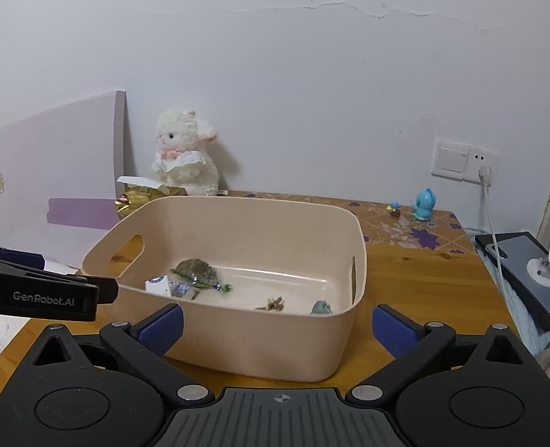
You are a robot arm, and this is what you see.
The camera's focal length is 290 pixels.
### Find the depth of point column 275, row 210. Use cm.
39.8 centimetres

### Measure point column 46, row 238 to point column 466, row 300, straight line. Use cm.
121.6 centimetres

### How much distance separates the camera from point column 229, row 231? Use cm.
42.5 centimetres

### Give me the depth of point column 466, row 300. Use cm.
37.1 centimetres

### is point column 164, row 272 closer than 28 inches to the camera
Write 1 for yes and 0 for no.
1

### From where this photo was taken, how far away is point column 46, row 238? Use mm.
842 millimetres

